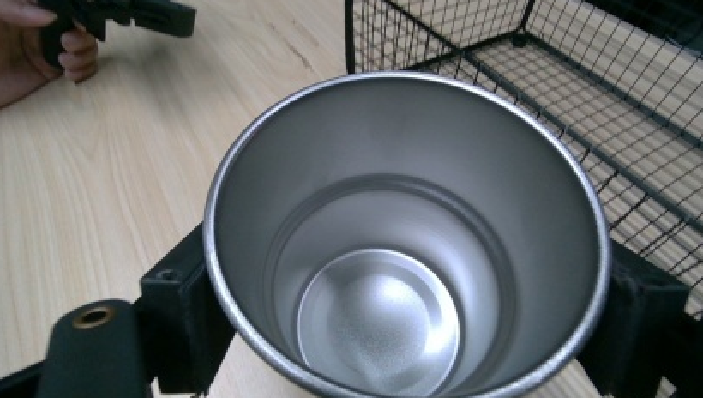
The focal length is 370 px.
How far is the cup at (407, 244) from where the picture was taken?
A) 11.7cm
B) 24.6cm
A
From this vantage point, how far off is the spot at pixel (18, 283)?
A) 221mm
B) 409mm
A
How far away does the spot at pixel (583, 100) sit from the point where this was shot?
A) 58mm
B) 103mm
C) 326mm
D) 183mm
C
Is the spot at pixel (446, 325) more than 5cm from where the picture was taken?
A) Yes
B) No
A
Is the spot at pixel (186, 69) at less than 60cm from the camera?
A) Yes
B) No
A
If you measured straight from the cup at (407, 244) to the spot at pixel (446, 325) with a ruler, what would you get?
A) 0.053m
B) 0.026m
B
